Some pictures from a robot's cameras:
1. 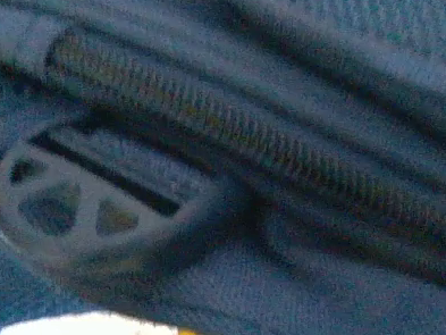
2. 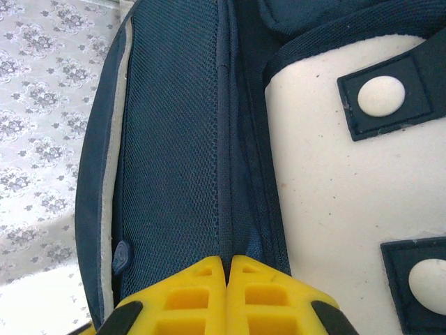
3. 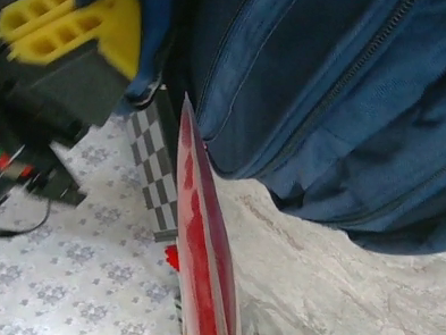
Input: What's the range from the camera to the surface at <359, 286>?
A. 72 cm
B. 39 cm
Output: B
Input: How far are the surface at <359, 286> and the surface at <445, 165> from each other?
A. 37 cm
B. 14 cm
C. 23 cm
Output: C
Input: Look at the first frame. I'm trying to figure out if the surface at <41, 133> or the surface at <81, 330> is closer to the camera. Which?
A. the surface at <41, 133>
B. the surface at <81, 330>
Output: A
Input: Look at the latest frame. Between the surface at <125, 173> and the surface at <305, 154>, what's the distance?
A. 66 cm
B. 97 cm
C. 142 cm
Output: A
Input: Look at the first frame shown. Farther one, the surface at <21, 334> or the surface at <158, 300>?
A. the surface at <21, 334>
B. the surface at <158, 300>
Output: A
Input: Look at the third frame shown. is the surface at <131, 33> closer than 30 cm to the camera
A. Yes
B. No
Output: A
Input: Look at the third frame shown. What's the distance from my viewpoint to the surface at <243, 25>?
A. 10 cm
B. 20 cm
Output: B
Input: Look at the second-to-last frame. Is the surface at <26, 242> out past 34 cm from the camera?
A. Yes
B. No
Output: A
